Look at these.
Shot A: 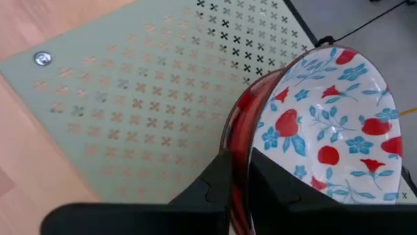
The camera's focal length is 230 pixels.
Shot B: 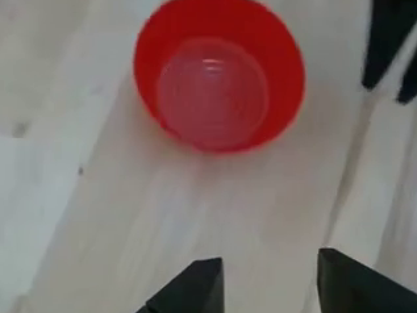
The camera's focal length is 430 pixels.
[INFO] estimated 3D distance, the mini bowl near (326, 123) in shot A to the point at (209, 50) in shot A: 10 cm
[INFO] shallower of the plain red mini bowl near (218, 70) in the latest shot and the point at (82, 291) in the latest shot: The point at (82, 291) in the latest shot
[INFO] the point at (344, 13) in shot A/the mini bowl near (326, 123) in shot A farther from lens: The point at (344, 13) in shot A
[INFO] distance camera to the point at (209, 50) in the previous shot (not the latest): 18 cm
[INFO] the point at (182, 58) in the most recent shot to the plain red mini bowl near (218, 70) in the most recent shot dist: 3 cm
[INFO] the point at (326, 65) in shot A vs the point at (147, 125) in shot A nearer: The point at (326, 65) in shot A
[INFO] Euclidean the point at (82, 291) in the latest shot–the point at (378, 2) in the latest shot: 26 cm
